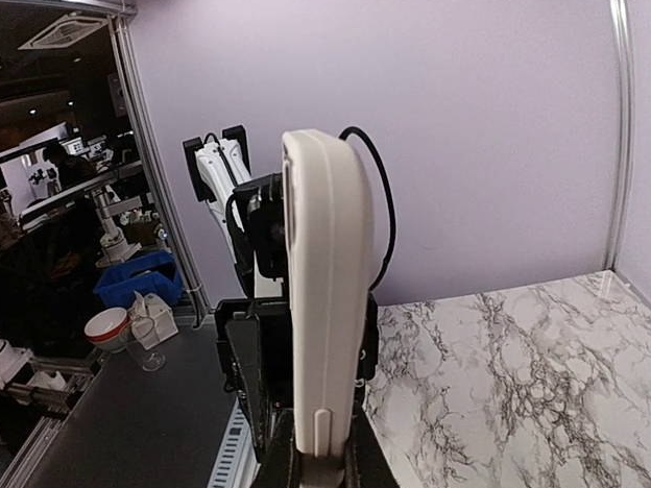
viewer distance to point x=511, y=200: 27 inches
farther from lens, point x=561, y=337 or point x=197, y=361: point x=197, y=361
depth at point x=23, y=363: 27 inches
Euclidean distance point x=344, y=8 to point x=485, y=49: 11 inches
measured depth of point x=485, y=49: 22 inches
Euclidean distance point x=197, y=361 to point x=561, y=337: 28 inches
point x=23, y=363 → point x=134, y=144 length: 26 inches
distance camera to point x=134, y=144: 31 inches
